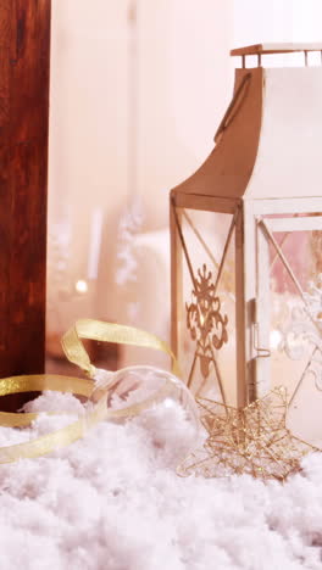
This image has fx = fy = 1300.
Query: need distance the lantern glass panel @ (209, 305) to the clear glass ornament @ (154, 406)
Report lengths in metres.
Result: About 0.12 metres, straight-line.
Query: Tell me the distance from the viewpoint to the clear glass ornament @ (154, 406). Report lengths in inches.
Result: It's about 38 inches away.
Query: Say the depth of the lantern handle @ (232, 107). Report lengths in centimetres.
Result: Close to 106 centimetres.
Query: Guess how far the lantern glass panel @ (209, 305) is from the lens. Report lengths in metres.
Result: 1.04 metres or so.
